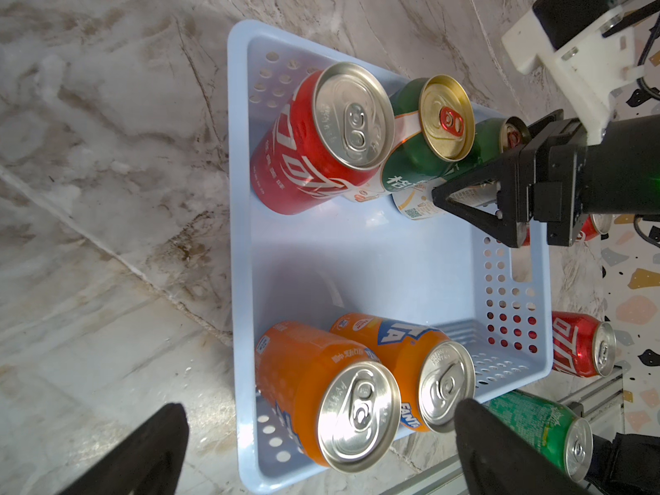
The scene depth at pixel 621,183 is 0.173 m.
The distance between the lens and pixel 41,278 is 0.167 m.
The z-distance from the camera to pixel 373,158 is 0.159 m.
Measured in 3D, the distance from pixel 373,158 to pixel 621,183 is 0.150 m.
Between pixel 139,207 and pixel 490,94, the more distant from the lens is pixel 490,94.
